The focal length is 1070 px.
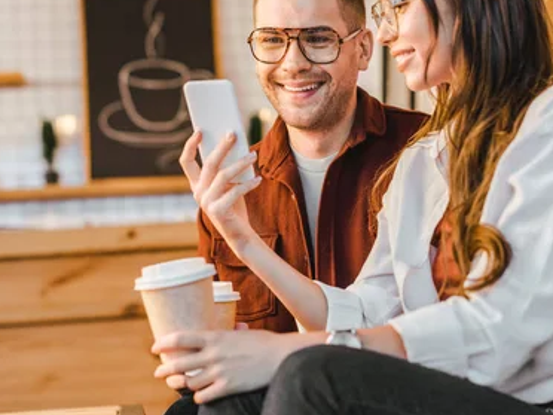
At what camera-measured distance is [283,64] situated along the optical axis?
6.70 feet

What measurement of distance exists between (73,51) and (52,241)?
187 cm

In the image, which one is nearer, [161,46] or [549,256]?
[549,256]

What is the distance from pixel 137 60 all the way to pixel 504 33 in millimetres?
3704

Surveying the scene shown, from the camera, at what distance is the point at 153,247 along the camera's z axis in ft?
11.0

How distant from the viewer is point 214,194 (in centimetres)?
145

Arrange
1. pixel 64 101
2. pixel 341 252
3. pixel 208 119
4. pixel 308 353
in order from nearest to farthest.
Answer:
pixel 308 353
pixel 208 119
pixel 341 252
pixel 64 101

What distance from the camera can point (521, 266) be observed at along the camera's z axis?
117cm

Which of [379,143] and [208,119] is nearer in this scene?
[208,119]

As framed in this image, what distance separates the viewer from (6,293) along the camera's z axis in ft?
10.9

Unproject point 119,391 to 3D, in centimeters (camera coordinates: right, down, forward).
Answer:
(-48, 56, 330)

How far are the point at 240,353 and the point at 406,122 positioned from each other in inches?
40.6

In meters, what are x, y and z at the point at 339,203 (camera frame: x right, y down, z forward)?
(0.12, -0.01, 2.05)

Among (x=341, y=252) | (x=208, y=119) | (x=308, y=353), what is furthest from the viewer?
(x=341, y=252)

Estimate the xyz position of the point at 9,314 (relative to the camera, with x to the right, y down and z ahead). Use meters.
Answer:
(-0.81, 0.32, 3.30)

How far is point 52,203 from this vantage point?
16.2 feet

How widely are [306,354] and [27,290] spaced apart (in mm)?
2365

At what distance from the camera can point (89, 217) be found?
488cm

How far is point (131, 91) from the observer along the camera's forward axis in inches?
194

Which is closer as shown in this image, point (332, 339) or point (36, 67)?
point (332, 339)

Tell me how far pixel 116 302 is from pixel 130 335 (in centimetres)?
11

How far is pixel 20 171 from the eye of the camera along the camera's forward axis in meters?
4.93

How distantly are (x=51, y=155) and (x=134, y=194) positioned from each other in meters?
0.40
